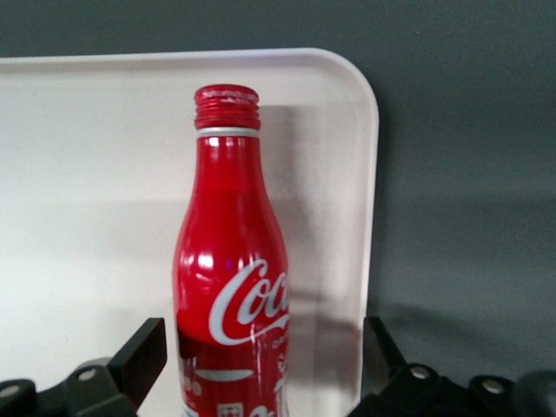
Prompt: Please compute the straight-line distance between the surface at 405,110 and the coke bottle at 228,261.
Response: About 11.4 cm.

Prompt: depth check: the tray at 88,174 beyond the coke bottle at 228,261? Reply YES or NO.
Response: YES.

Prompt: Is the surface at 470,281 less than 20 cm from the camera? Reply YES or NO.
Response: YES.

